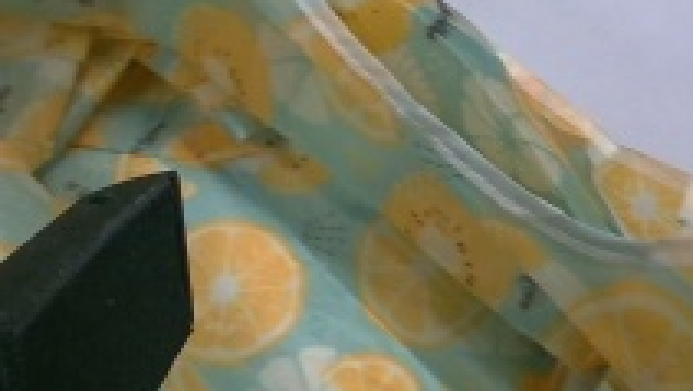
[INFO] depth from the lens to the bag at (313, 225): 245 millimeters
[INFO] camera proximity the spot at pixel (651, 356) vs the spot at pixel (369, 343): The spot at pixel (651, 356)
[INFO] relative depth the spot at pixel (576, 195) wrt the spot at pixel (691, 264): 22 millimeters
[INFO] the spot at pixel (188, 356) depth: 224 millimeters
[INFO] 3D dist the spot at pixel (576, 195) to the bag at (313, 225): 102 millimeters
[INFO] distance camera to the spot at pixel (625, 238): 153 millimeters
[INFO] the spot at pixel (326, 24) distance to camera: 188 millimeters
